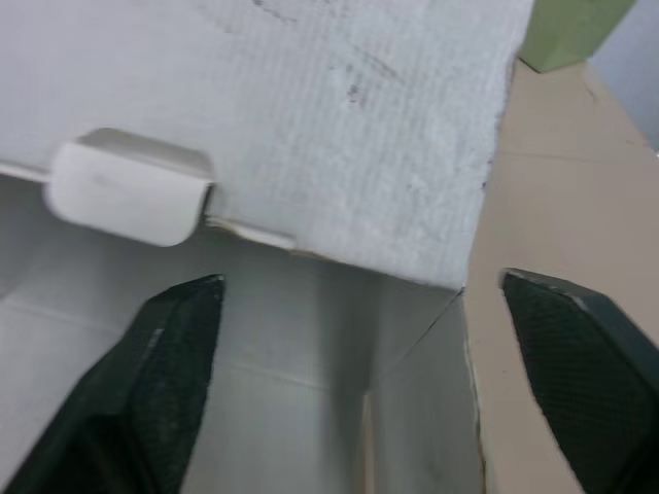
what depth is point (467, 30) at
3.4 inches

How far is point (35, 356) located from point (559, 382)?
6.7 inches

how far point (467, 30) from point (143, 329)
3.5 inches

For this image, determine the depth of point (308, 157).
3.2 inches

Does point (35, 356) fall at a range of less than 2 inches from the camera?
no

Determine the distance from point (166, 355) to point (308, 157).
1.8 inches

